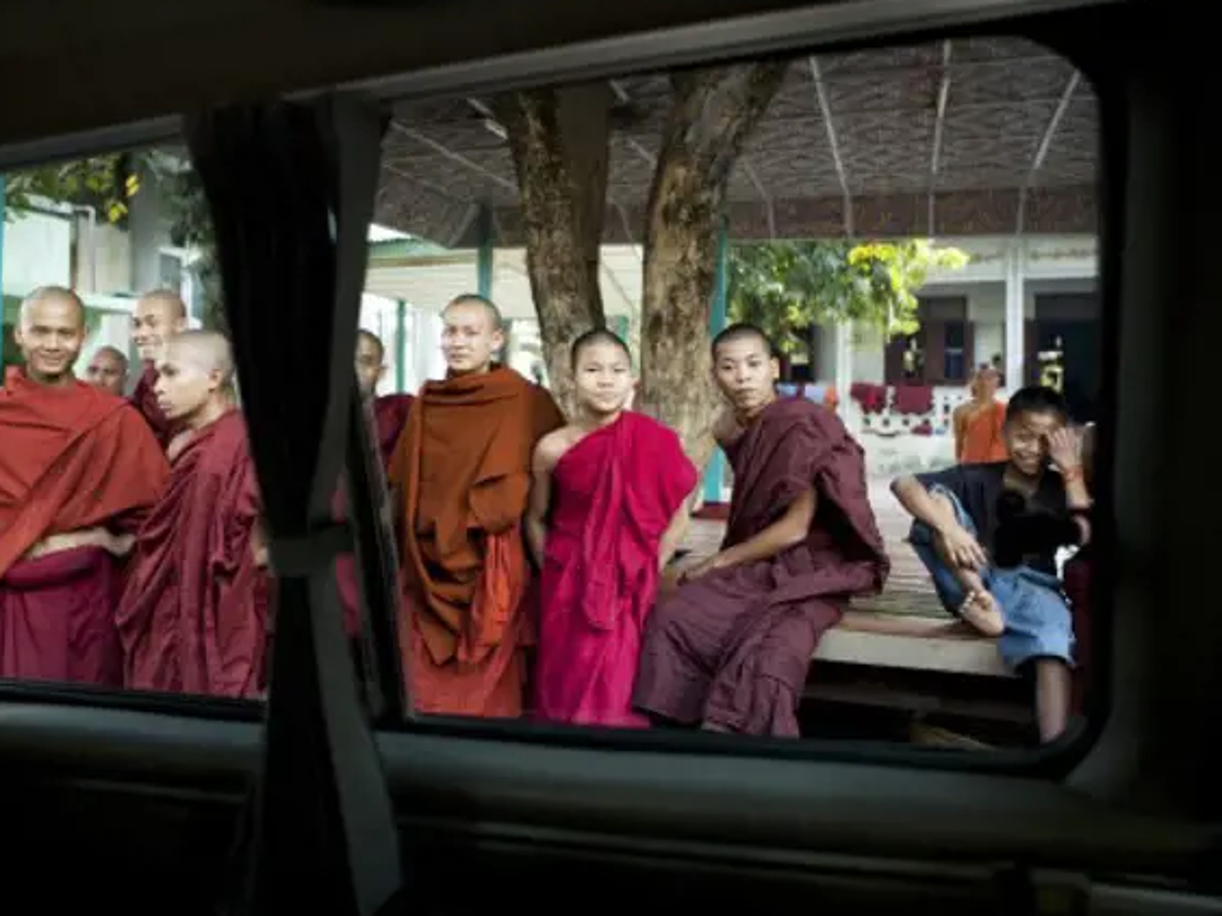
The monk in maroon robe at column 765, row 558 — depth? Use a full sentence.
The photo places the monk in maroon robe at column 765, row 558 at a depth of 4.94 meters.
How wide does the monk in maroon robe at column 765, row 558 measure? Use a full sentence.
The breadth of the monk in maroon robe at column 765, row 558 is about 0.60 meters.
